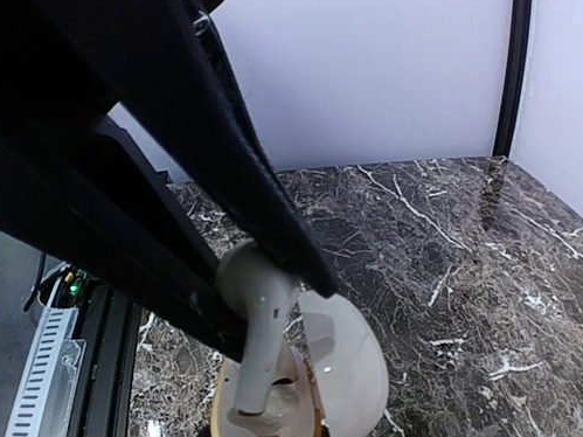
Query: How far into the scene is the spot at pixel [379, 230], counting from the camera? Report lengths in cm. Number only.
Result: 54.9
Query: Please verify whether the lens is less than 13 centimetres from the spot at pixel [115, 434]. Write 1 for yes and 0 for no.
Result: 0
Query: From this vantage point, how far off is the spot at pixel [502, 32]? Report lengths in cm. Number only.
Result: 69.2
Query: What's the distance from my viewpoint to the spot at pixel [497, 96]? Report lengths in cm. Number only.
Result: 76.7
